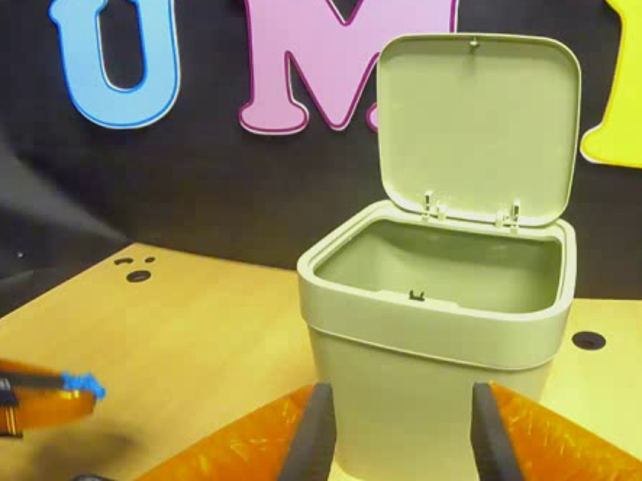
Operator: Depth to point column 89, row 470, please. A rough figure will do.
Robot: roughly 0.43 metres
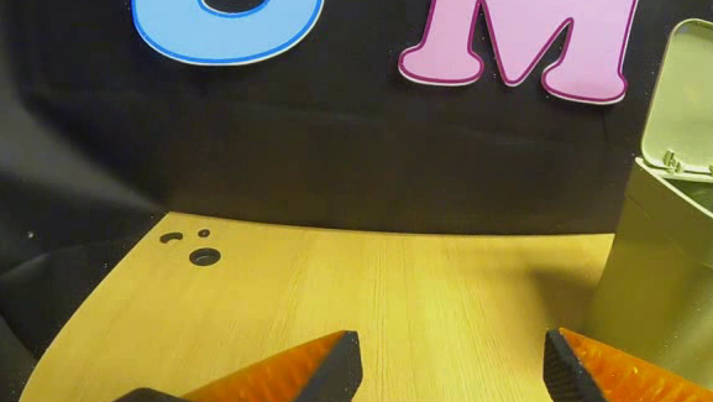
Operator: Depth to point column 398, row 187, please. A rough figure will do.
Robot: roughly 0.61 metres
